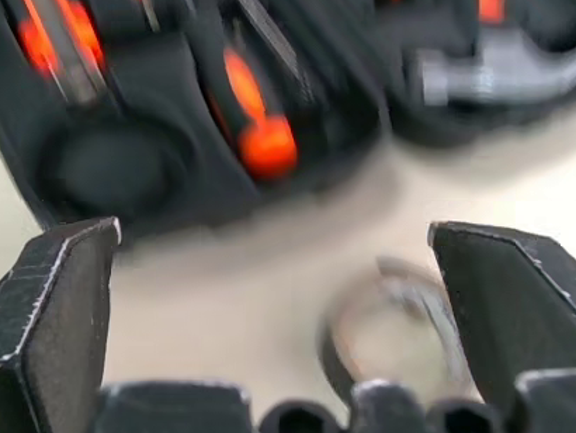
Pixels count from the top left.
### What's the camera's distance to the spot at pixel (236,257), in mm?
201 millimetres

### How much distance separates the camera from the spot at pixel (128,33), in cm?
23.1 centimetres

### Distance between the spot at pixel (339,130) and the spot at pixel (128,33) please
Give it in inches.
3.9 inches

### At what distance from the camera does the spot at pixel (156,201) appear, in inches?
7.2 inches

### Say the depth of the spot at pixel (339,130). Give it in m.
0.222 metres

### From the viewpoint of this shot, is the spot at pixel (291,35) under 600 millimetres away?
yes

